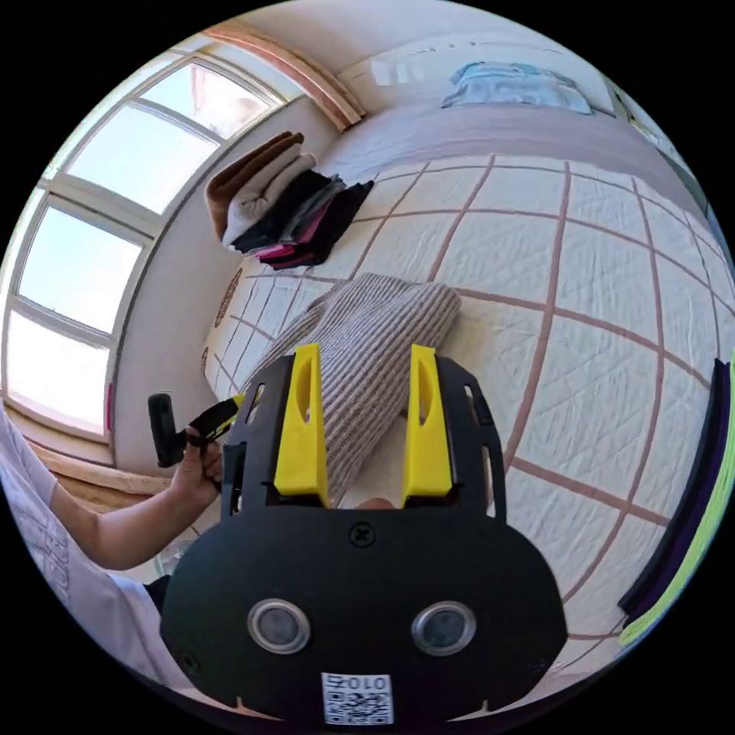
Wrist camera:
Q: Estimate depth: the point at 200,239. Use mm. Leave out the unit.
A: 796
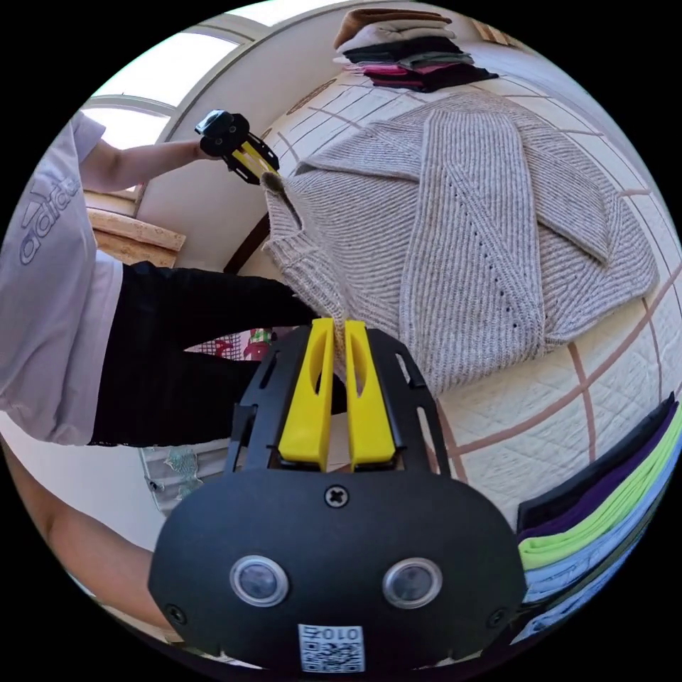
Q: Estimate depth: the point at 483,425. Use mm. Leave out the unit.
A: 185
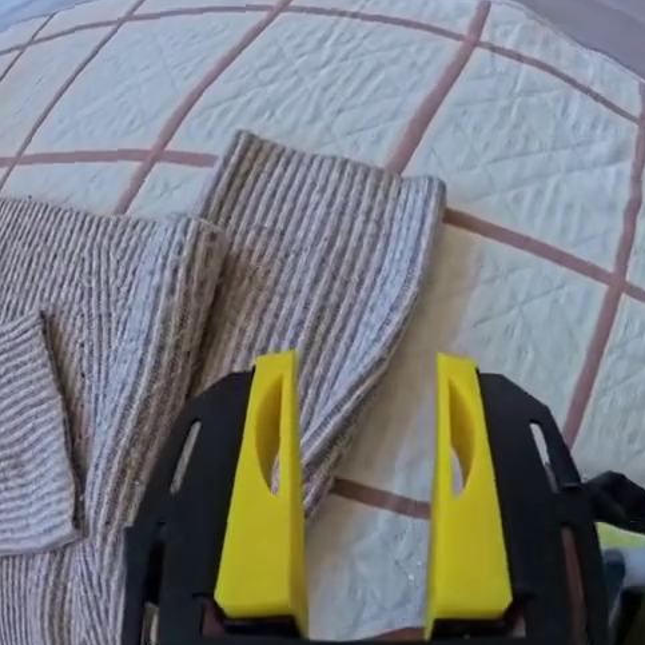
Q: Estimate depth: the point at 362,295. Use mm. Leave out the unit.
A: 180
